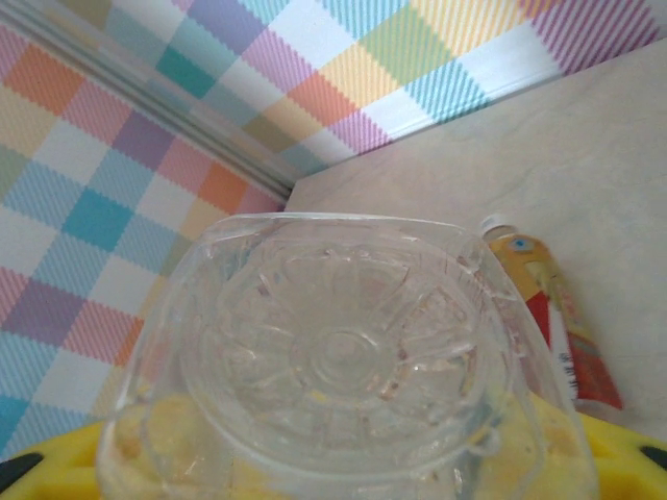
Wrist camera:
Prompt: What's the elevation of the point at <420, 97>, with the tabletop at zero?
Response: approximately 4.8 centimeters

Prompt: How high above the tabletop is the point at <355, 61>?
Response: approximately 14.3 centimeters

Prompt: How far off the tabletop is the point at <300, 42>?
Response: approximately 20.7 centimeters

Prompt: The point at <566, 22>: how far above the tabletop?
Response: approximately 5.5 centimeters

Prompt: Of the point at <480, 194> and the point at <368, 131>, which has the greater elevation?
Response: the point at <368, 131>

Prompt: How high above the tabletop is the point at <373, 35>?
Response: approximately 15.7 centimeters

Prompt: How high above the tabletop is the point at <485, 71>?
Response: approximately 4.2 centimeters

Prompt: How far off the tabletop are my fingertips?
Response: approximately 26.8 centimeters

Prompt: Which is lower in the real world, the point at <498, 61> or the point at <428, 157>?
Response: the point at <428, 157>

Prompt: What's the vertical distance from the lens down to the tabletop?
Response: approximately 33.1 centimeters

